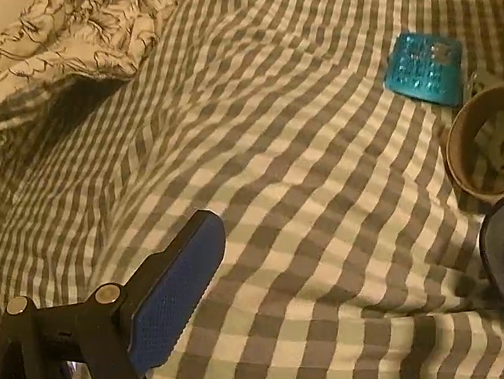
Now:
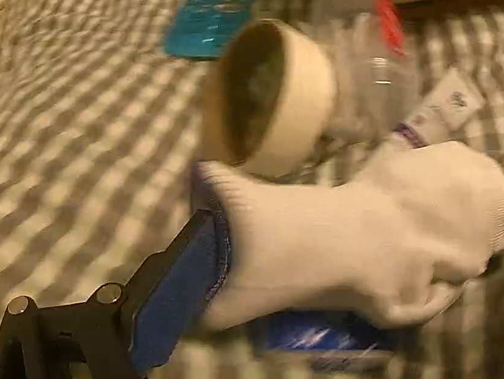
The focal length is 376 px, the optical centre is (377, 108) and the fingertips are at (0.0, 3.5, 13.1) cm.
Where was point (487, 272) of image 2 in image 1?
out of view
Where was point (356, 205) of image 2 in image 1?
out of view
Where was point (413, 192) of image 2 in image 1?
out of view
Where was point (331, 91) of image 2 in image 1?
out of view
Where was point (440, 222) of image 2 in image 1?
out of view
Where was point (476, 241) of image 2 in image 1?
out of view
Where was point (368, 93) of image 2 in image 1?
out of view
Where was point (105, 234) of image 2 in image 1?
[410, 239]
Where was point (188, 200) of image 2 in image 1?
[465, 219]
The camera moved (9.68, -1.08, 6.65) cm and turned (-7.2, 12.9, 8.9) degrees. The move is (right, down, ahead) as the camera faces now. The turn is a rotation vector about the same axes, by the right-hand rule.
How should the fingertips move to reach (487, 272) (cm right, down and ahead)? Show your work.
Same point in image 1: out of view, so can't triangulate
Depth ≈ 14.7 cm
Right of the camera ≈ 4.8 cm
Down from the camera ≈ 7.1 cm
Offset = (right, down, depth) - fingertips = (4.8, 7.1, 14.7) - (0.0, 3.5, 13.1) = (4.8, 3.6, 1.6) cm
Between the fingers? no
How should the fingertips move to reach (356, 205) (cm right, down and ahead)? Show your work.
Same point in image 1: out of view, so can't triangulate
Depth ≈ 12.3 cm
Right of the camera = (x - centre x) × depth / focal length = (356 - 377) × 12.3 / 376 = -0.7 cm
Down from the camera = (y - centre y) × depth / focal length = (205 - 108) × 12.3 / 376 = 3.2 cm
Offset = (right, down, depth) - fingertips = (-0.7, 3.2, 12.3) - (0.0, 3.5, 13.1) = (-0.7, -0.3, -0.8) cm
Between the fingers? yes
